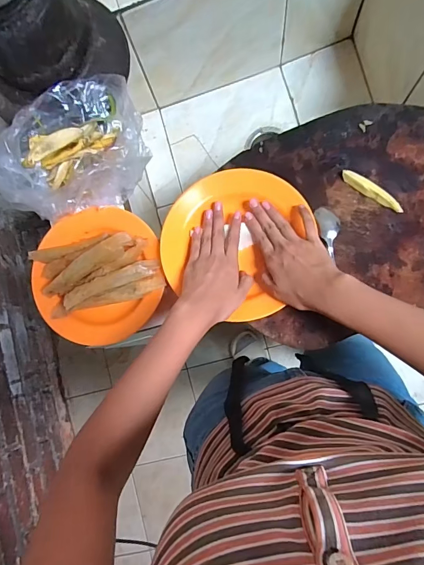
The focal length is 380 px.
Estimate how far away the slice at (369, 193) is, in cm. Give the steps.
Edge pixels: (341, 172), (403, 209)
True size ≈ 9.9 cm
Apparent size = √((403 - 341)² + (209 - 172)²) = 72 px
Depth = focal length × true size / apparent size = 380 × 9.9 / 72 = 52.2 cm
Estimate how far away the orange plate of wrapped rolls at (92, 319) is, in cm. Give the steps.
Edge pixels: (98, 207), (98, 346)
True size ≈ 21.3 cm
Apparent size = 346 - 207 = 139 px
Depth = focal length × true size / apparent size = 380 × 21.3 / 139 = 58.2 cm
